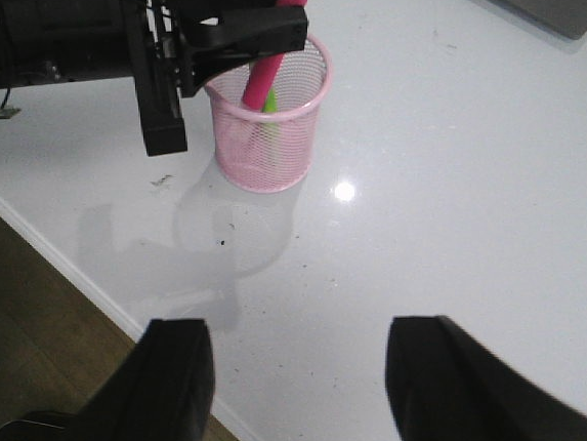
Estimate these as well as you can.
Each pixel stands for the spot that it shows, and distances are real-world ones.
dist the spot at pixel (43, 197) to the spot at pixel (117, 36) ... 0.202 m
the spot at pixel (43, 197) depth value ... 0.391 m
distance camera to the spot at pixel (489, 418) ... 0.081 m
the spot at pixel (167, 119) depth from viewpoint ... 0.230 m
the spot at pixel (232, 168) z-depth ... 0.390 m
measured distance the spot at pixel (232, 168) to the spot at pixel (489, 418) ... 0.326 m
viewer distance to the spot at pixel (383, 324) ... 0.362 m
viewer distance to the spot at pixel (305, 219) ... 0.397 m
